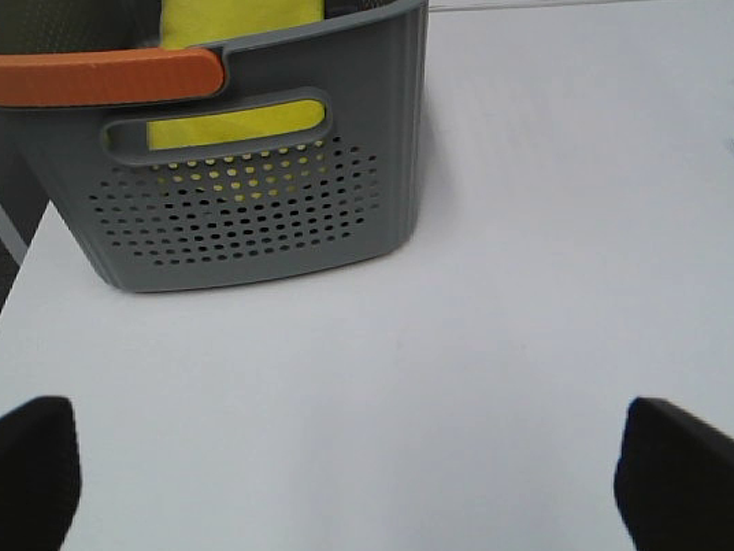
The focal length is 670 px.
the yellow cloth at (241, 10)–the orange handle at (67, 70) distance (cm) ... 26.3
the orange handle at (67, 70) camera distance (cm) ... 30.4
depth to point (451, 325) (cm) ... 41.9
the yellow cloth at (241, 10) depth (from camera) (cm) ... 53.6
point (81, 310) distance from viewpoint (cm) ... 45.3
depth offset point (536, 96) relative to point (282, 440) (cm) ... 16.9
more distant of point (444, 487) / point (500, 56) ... point (500, 56)
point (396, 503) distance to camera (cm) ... 35.5
